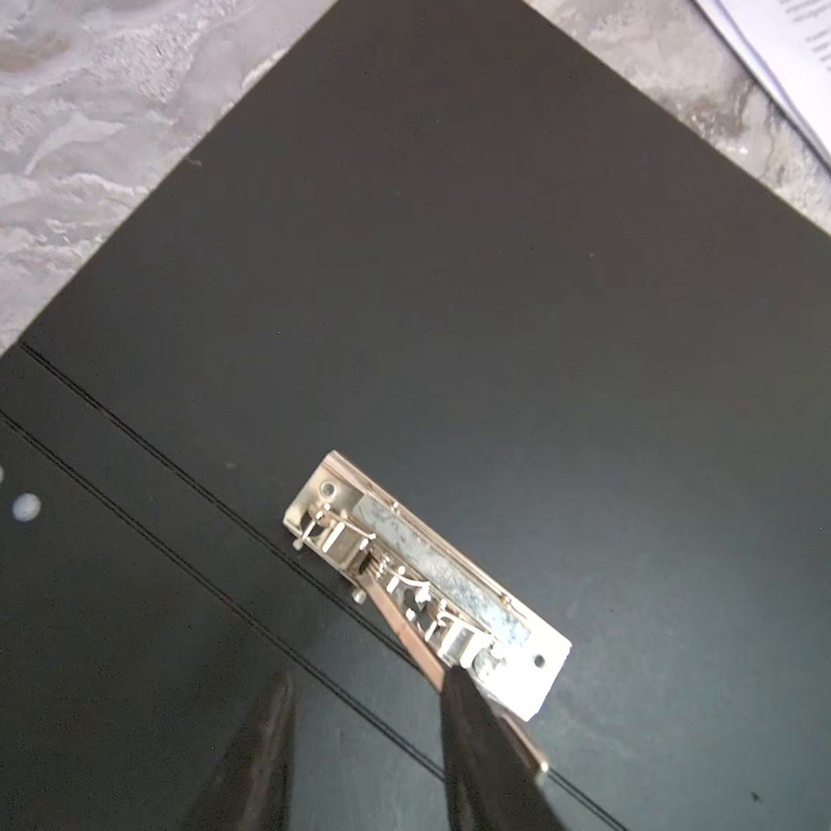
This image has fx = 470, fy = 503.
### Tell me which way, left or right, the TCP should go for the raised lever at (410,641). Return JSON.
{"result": "right"}

